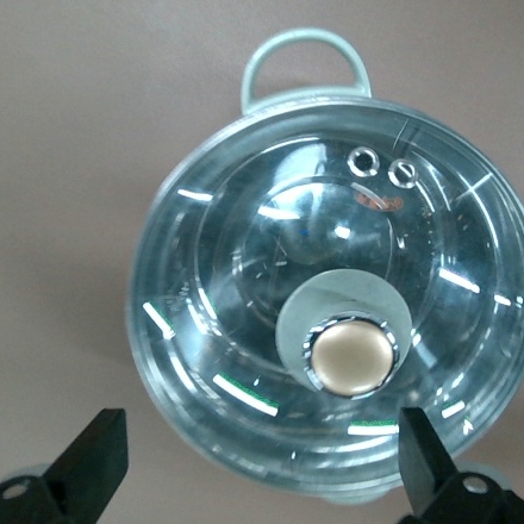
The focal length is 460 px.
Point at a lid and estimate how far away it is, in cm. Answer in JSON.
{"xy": [338, 273], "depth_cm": 24.4}
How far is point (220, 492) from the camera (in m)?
0.456
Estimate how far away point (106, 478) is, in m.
0.134
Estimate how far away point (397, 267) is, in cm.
34.3
